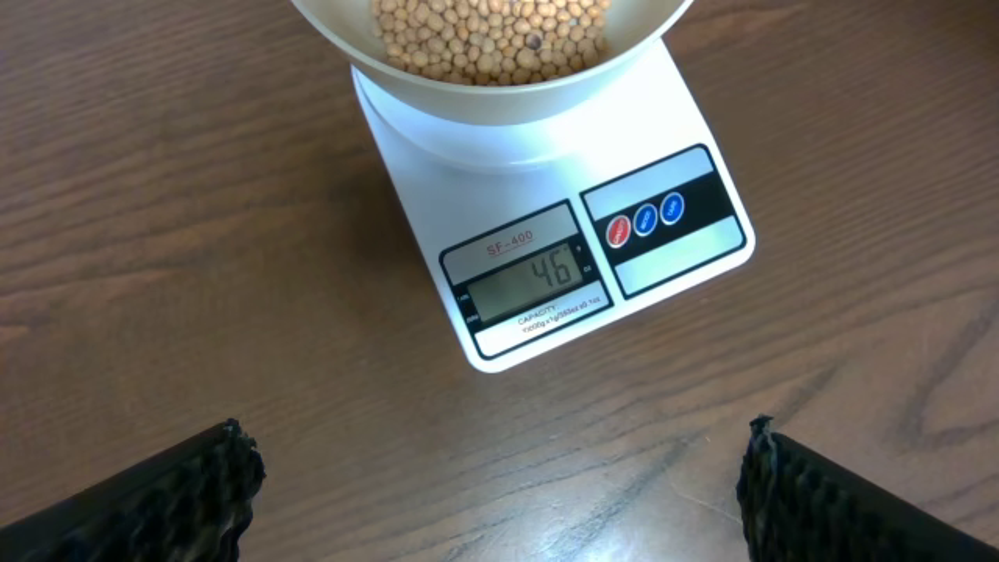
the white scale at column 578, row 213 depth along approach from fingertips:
6 inches
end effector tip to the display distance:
6 inches
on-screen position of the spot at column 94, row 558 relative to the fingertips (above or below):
below
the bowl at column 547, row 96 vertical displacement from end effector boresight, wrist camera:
up by 2 inches
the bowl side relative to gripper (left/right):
right
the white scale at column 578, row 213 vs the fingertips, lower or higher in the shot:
higher
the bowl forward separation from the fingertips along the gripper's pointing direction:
4 inches
